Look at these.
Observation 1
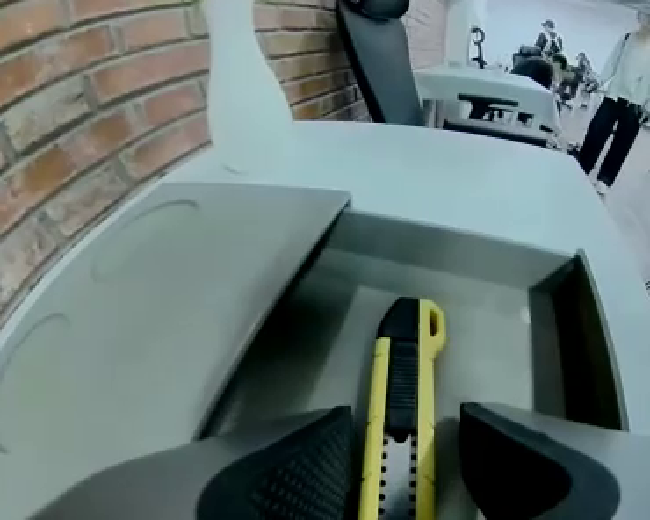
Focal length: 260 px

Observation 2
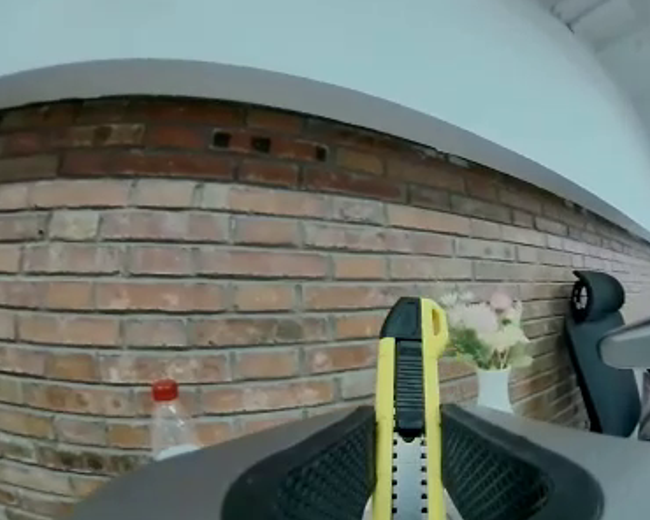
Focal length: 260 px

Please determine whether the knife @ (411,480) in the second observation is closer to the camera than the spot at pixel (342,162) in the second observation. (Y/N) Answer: Y.
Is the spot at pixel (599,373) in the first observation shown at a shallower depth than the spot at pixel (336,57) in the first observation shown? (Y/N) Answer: Y.
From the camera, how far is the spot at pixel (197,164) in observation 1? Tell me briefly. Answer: Roughly 41.0 centimetres from the viewpoint.
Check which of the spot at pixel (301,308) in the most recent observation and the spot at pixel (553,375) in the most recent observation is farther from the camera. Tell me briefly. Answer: The spot at pixel (553,375) in the most recent observation, I'd say.
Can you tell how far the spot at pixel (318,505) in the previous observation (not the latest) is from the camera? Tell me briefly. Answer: 6.2 centimetres or so.
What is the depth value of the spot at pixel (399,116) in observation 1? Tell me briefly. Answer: 73.9 centimetres or so.
